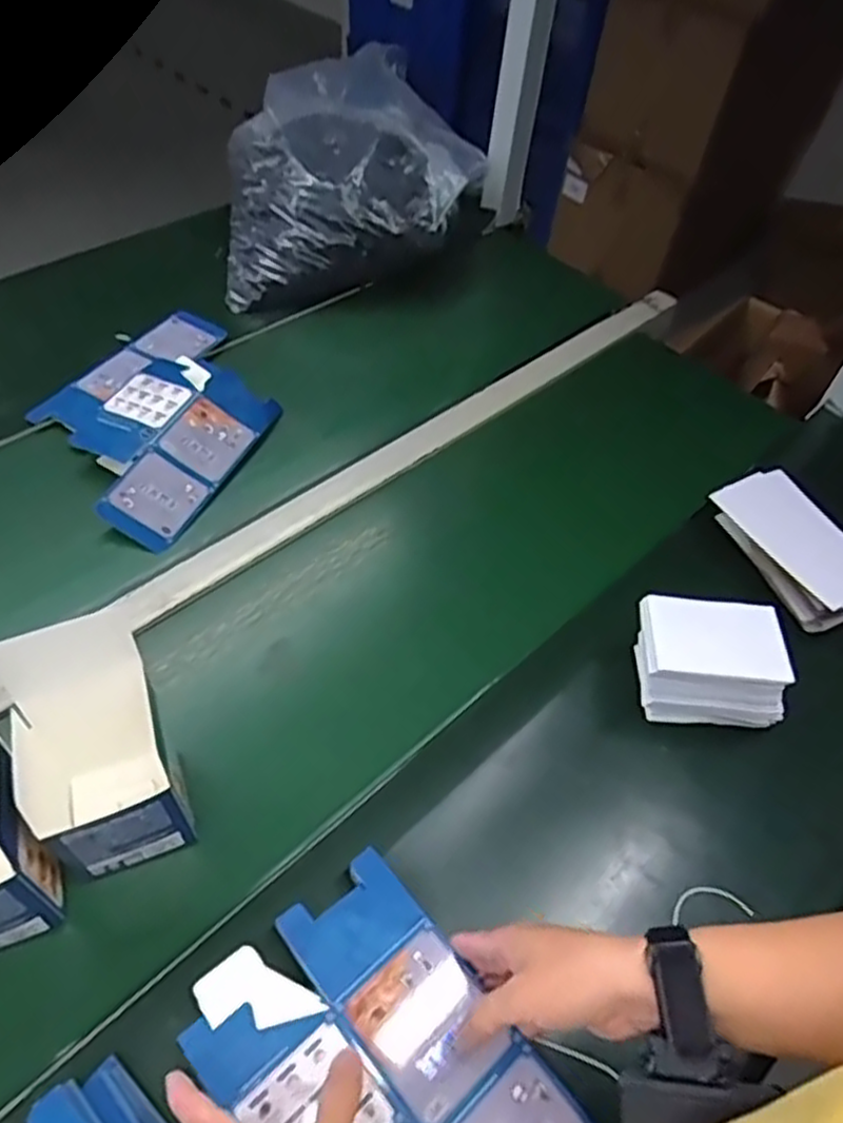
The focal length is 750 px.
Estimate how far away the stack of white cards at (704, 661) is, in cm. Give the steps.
Endpoints: (635, 664), (791, 664)
True size ≈ 13.5 cm
Size in pixels = 791 - 635 = 156 px
Depth = focal length × true size / size in pixels = 750 × 13.5 / 156 = 64.9 cm
